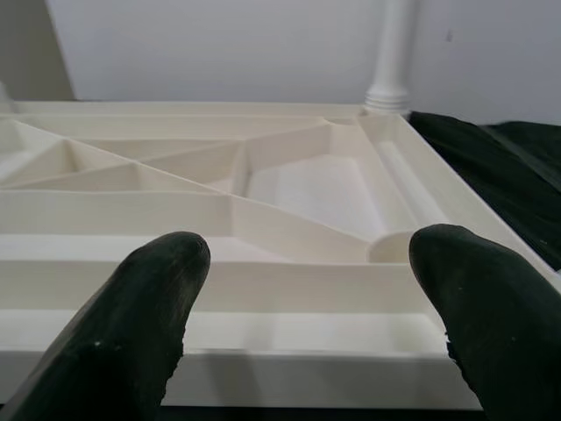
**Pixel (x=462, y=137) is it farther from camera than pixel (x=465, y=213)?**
yep

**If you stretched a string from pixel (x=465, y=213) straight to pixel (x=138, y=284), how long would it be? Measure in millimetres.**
216 mm

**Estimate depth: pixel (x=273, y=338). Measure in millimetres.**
161 mm

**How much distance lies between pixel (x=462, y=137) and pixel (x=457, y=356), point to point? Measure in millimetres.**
450 mm

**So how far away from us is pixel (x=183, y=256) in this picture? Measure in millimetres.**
84 mm

